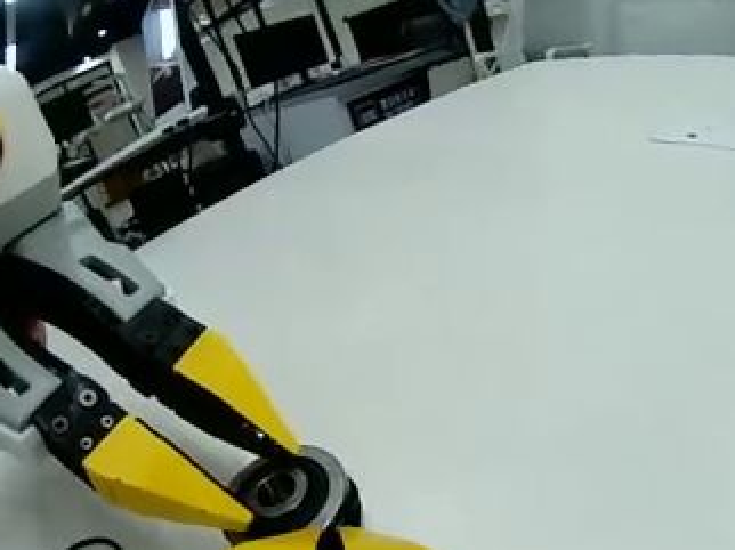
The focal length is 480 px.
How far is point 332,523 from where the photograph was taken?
0.396 feet

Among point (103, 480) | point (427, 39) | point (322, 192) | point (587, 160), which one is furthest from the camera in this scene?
point (427, 39)

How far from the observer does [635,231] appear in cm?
23.8

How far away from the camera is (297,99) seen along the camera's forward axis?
212.7 centimetres

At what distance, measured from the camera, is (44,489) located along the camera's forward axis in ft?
0.605

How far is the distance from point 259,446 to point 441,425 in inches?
2.55

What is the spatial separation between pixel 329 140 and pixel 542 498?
2.152 m

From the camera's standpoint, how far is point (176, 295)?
13.97 inches

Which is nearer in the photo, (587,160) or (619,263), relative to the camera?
(619,263)

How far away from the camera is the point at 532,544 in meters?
0.112

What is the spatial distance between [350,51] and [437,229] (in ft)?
13.082

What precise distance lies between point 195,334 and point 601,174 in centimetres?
29.9

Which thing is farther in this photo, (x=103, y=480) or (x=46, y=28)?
(x=46, y=28)

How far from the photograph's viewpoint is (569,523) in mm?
114

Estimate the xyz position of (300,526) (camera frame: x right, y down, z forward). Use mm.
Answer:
(-17, 69, 119)

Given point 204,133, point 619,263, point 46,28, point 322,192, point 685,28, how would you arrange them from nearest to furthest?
point 619,263
point 322,192
point 204,133
point 685,28
point 46,28

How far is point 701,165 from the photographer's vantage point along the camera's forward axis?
0.937 ft

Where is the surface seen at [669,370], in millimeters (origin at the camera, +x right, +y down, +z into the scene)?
(111, 32, 149)

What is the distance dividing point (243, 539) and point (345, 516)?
0.031m

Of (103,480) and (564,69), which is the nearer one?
(103,480)

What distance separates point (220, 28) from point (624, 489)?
17.074ft

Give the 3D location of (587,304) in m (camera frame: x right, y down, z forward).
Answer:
(0.097, 0.012, 0.198)

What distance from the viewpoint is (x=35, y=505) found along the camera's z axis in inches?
6.87
